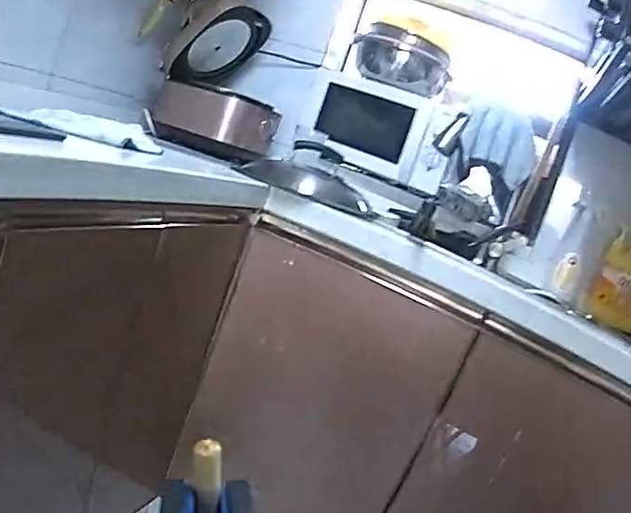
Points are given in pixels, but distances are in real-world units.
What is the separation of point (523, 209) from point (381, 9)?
0.729m

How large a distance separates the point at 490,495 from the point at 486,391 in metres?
0.199

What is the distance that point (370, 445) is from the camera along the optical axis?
3.284ft

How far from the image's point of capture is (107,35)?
4.075 feet

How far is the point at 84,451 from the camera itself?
0.766m

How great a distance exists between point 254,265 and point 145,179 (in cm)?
41.8

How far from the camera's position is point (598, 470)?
2.909ft

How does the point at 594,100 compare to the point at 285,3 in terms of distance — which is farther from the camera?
the point at 285,3

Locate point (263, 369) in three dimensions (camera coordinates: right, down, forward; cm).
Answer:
(-9.7, 21.2, 105.5)

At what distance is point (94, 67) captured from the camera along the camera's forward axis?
4.082 feet

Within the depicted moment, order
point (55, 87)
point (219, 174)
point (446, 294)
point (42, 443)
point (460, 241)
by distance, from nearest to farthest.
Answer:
point (42, 443) → point (219, 174) → point (446, 294) → point (55, 87) → point (460, 241)

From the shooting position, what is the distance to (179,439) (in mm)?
1115

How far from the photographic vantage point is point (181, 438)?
3.658 feet

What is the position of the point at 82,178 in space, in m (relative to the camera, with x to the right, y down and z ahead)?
(-0.234, -0.086, 0.544)

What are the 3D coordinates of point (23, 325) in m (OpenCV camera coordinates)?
(-0.308, 0.068, 0.543)

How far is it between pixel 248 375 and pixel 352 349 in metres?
0.211

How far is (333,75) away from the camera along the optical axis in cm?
154.8

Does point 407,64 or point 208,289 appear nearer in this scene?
point 208,289

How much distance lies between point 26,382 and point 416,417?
664mm

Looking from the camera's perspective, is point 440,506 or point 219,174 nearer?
point 219,174

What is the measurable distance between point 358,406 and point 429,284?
0.254 meters

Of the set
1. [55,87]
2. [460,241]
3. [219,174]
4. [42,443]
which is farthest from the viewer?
[460,241]

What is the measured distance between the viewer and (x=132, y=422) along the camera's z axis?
88.7cm
